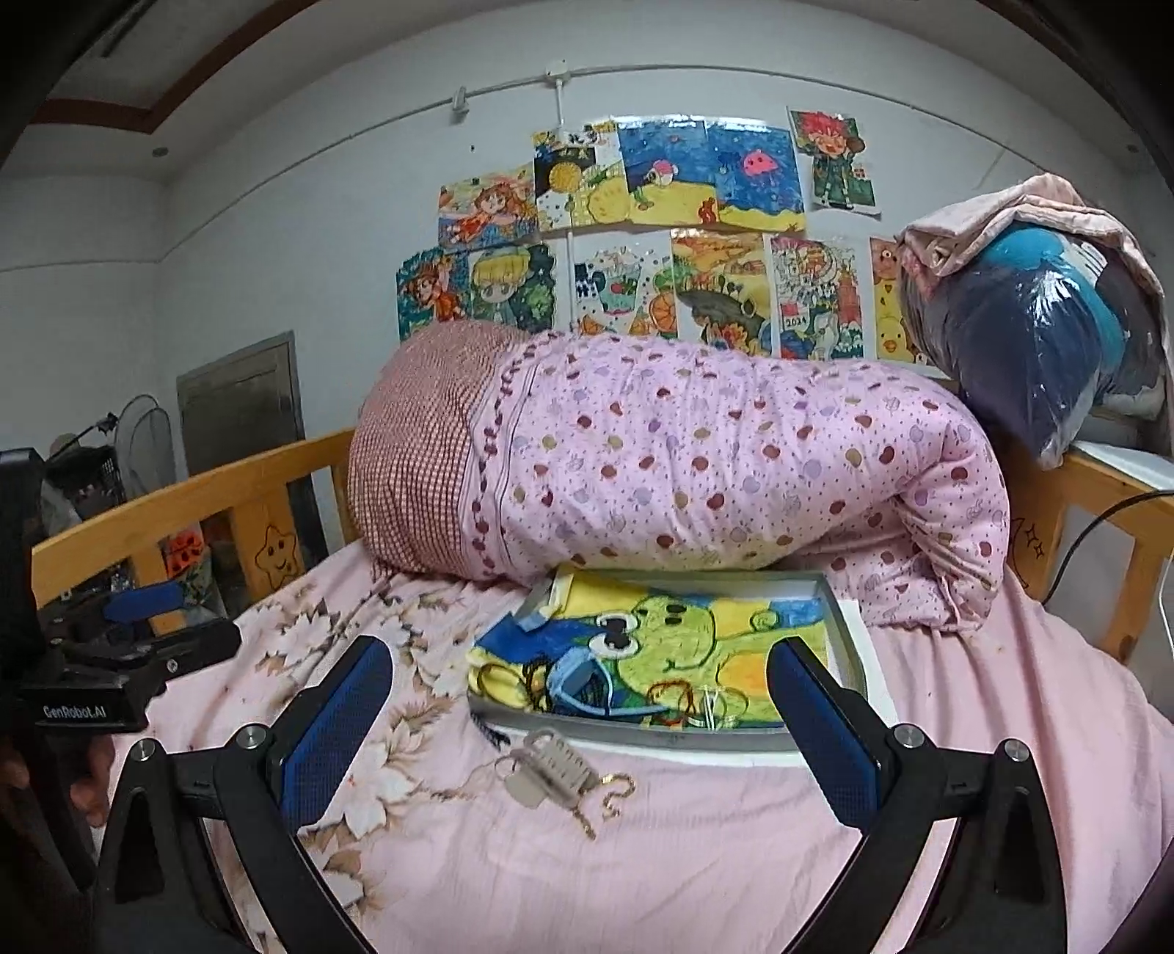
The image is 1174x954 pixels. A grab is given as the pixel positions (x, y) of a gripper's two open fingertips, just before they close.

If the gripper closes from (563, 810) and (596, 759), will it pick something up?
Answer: Yes

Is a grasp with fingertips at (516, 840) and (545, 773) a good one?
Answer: No

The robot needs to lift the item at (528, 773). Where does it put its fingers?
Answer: [[515, 803], [583, 740]]

